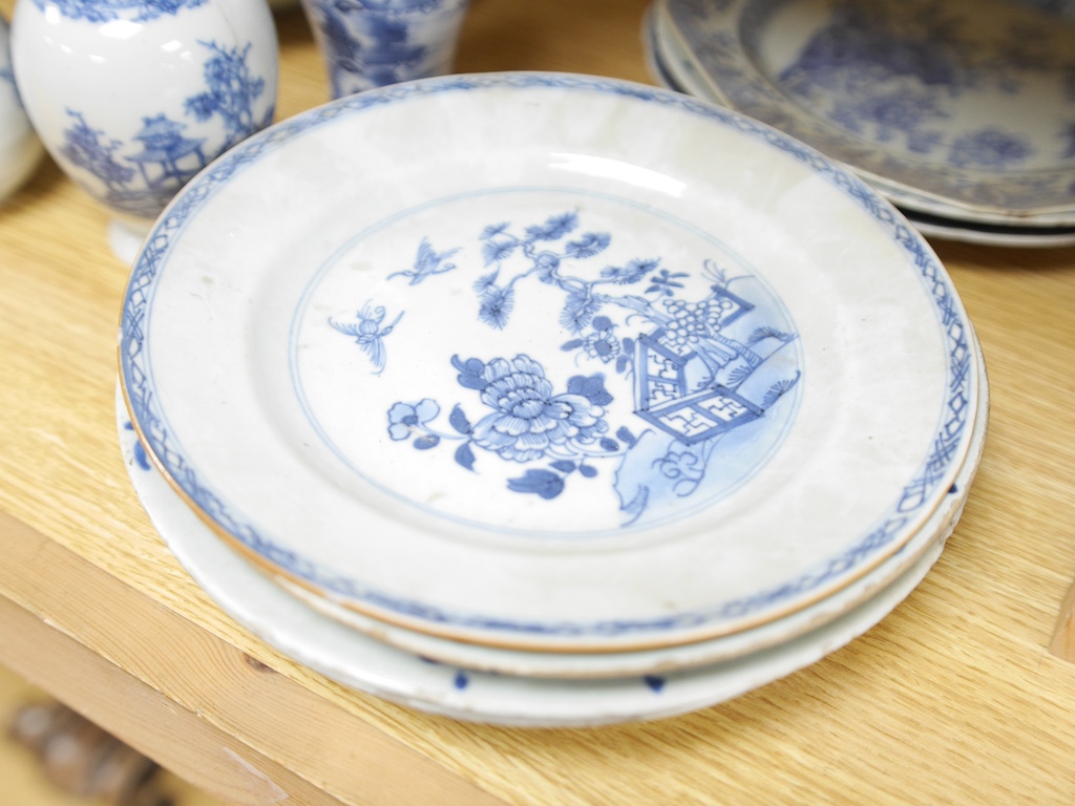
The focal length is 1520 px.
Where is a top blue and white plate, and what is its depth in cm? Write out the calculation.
Pixel: (545, 363)
Edges: (126, 324), (977, 396)
Size in pixels = sqrt((977 - 126)^2 + (396 - 324)^2) = 854 px
Real size: about 22.8 cm
Distance from the camera = focal length * real size / size in pixels = 1520 * 22.8 / 854 = 40.6 cm
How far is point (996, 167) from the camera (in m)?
0.500
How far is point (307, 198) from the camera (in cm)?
43.9
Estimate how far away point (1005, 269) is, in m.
0.489
